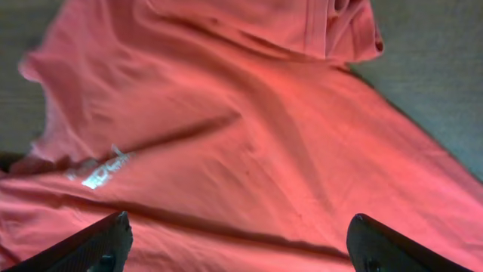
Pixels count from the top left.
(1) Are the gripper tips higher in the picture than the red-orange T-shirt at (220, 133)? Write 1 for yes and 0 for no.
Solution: 0
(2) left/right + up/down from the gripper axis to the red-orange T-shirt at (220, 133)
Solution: 20 millimeters to the left and 31 millimeters down
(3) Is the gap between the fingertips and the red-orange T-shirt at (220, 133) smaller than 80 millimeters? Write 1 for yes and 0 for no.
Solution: 0
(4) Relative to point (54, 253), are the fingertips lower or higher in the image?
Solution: higher
